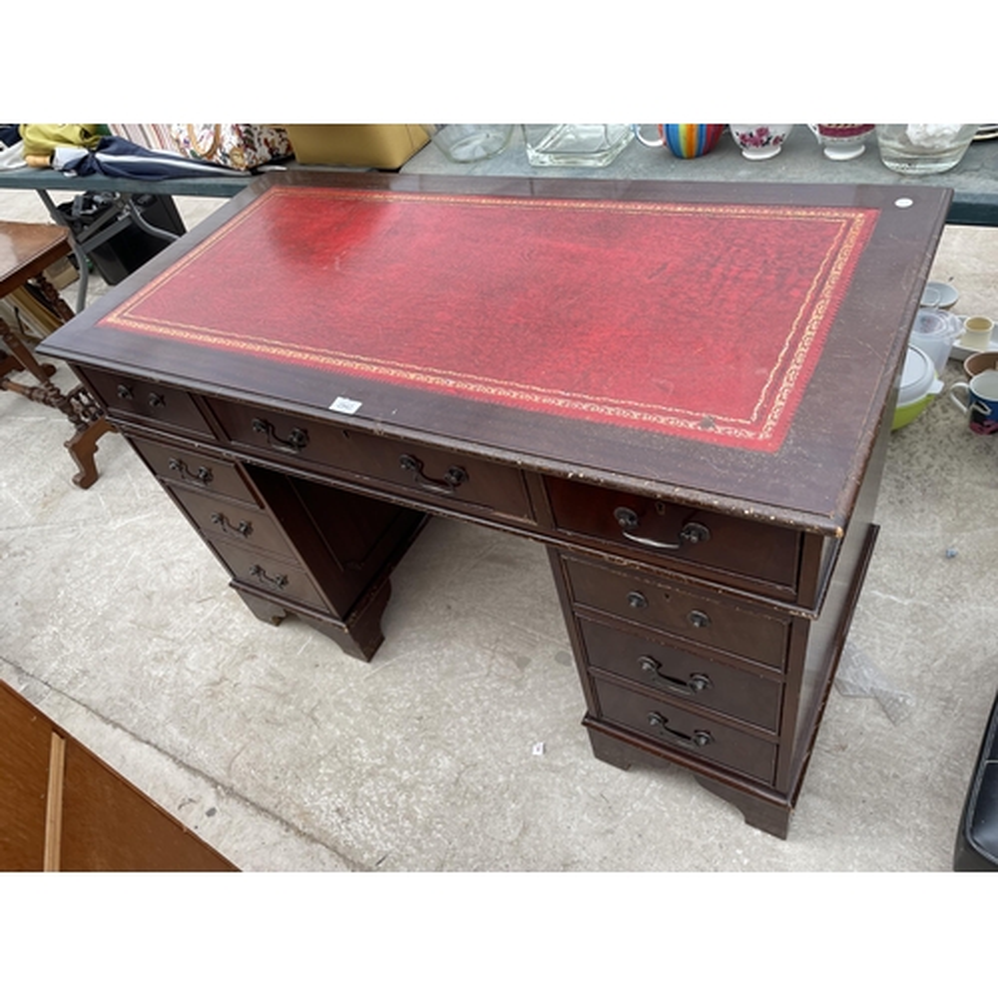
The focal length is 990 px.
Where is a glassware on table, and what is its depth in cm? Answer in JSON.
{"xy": [575, 142], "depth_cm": 218.8}
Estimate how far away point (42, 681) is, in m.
2.474
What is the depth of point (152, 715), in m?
2.347
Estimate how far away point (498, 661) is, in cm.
227.2
